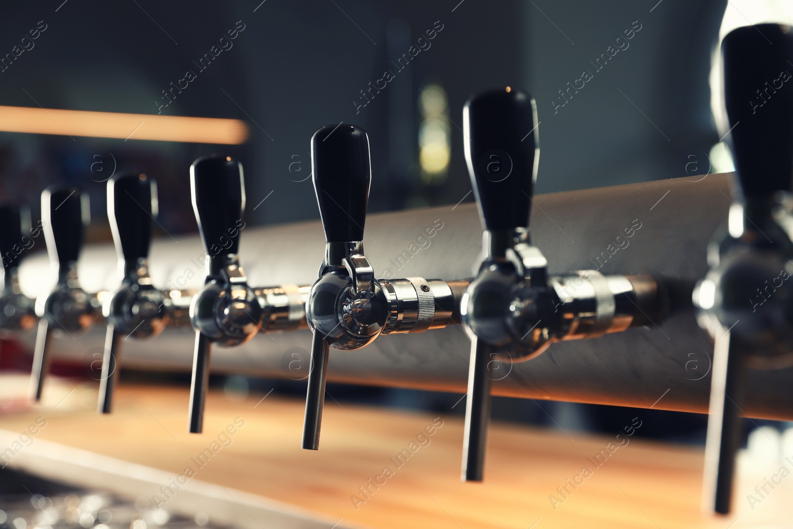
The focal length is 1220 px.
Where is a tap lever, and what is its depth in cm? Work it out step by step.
Location: (503, 237)
Edges: (478, 478), (510, 88)
Apparent size = √((510 - 478)² + (478 - 88)²) = 391 px
Real size ≈ 22.5 cm
Depth = focal length × real size / apparent size = 1220 × 22.5 / 391 = 70.2 cm
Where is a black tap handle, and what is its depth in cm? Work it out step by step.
Location: (502, 155)
Edges: (499, 90), (505, 228)
Apparent size = √((505 - 499)² + (228 - 90)²) = 138 px
Real size ≈ 8.0 cm
Depth = focal length × real size / apparent size = 1220 × 8.0 / 138 = 70.7 cm
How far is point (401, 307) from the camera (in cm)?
79.5
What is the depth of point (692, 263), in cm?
75.7
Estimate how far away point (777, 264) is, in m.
0.57
